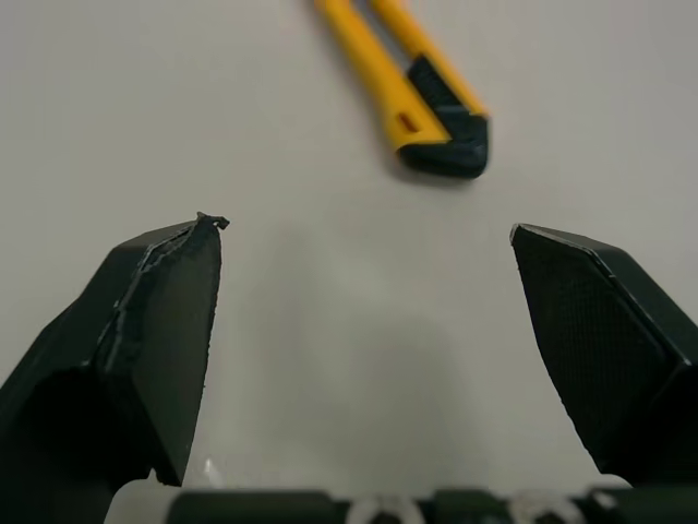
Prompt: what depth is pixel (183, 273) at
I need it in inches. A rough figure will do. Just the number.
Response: 3

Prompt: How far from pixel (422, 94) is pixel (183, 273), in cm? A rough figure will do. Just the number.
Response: 12

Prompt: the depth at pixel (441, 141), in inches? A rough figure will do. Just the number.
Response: 6

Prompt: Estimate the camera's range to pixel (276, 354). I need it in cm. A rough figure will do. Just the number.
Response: 12

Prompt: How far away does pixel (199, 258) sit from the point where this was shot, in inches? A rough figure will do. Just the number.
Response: 3

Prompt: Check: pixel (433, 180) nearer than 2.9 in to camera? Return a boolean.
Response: false

